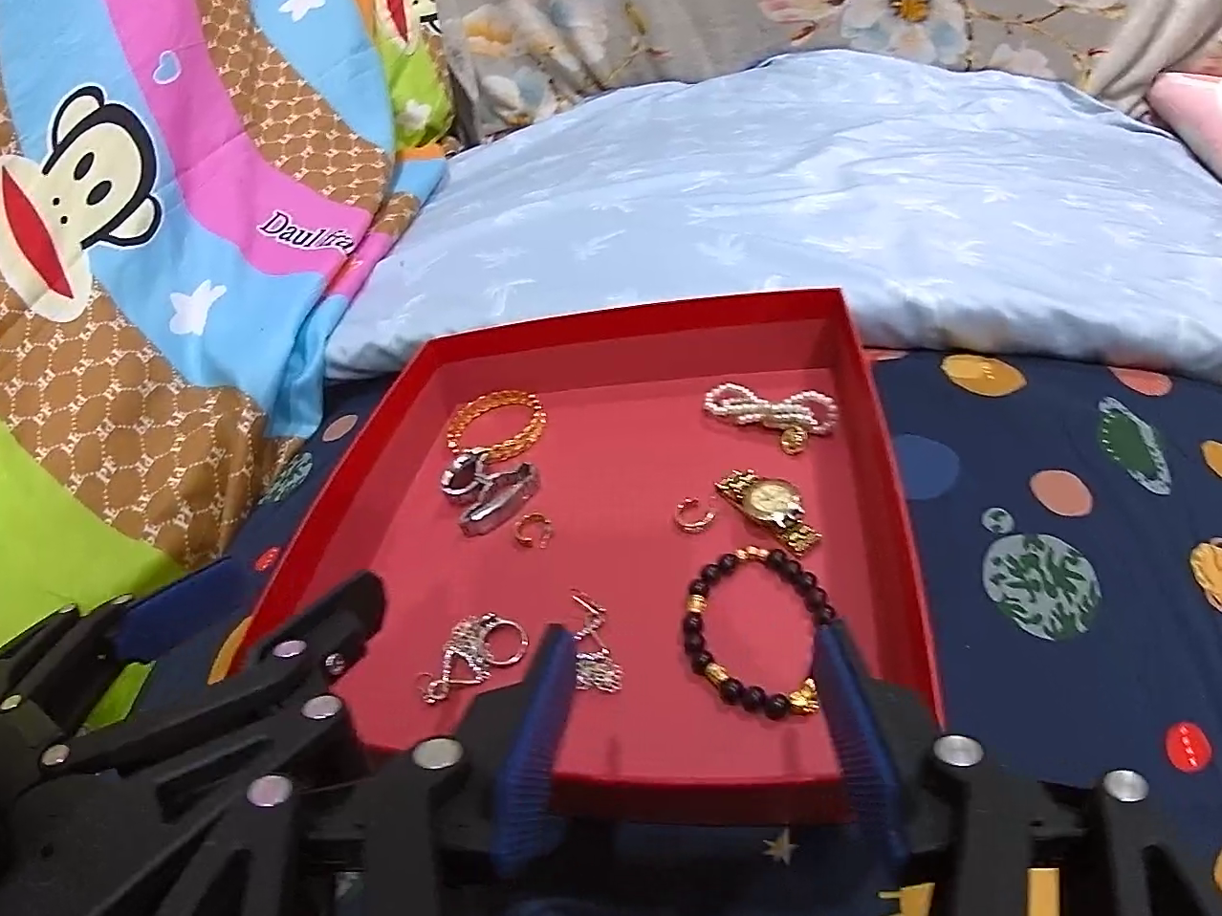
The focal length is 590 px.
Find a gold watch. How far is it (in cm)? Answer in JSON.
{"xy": [762, 499], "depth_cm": 23.4}
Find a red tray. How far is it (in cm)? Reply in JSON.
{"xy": [629, 443], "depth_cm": 29.3}
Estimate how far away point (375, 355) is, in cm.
36.4
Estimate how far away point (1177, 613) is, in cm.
17.5
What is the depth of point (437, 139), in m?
0.750
